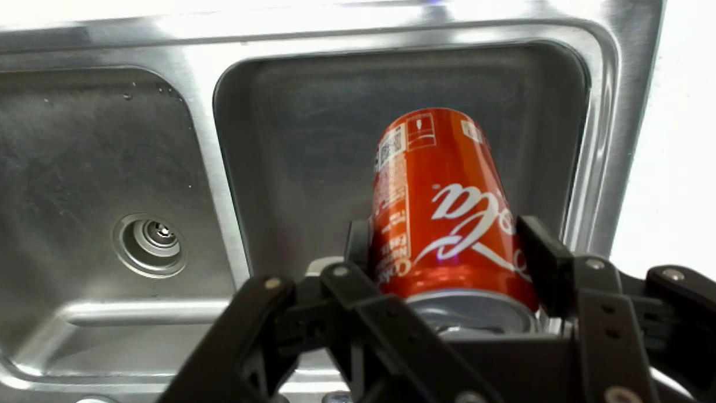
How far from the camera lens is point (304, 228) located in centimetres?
60.8

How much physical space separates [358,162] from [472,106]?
15.7cm

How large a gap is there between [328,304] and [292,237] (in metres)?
0.509

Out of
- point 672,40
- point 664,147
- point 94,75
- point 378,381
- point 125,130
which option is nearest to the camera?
point 378,381

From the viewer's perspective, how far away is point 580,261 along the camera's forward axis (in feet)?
0.407

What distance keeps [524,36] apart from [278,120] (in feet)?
0.975

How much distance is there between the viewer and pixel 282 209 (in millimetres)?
592

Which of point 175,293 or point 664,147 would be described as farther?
point 175,293

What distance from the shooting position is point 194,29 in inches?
14.46

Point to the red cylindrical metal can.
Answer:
(448, 209)

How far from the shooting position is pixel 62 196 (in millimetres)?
612

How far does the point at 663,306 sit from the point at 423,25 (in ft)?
0.978

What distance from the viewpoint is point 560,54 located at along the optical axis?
391 mm

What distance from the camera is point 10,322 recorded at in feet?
2.110

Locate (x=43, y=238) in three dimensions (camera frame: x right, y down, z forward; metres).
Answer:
(-0.472, 0.056, 0.649)

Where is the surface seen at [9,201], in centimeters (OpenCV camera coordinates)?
(-49.8, 0.0, 61.9)

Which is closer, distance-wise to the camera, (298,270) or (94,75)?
(94,75)

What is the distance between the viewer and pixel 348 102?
51.9 centimetres
